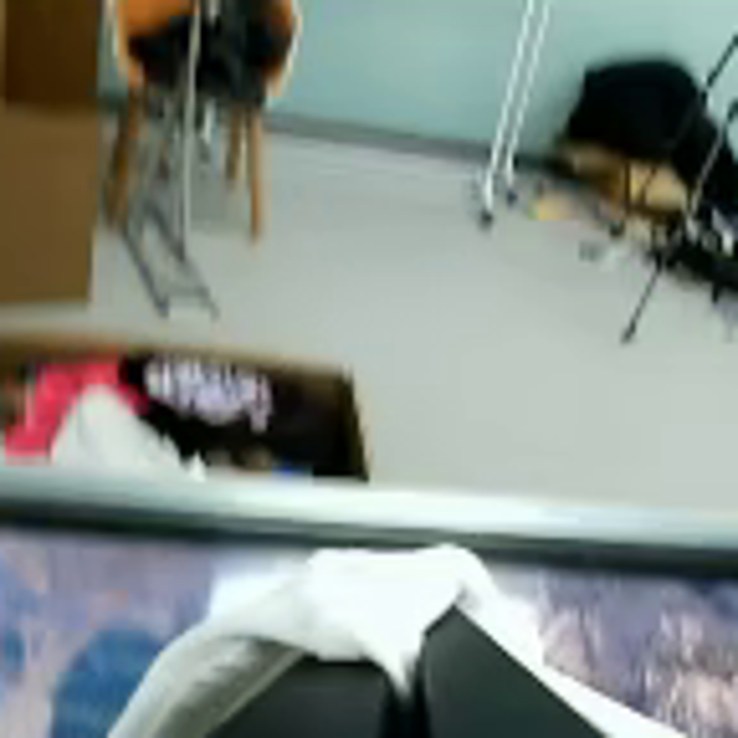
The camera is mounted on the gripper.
What distance separates the spot at pixel (x=130, y=658) from the camera (m)? Round it.
1.05
Please report the distance between the lens and the spot at pixel (x=146, y=638). (in m) Round it.
1.08
Which one is deeper in the image, the spot at pixel (x=550, y=612) or the spot at pixel (x=120, y=679)?
spot at pixel (x=550, y=612)
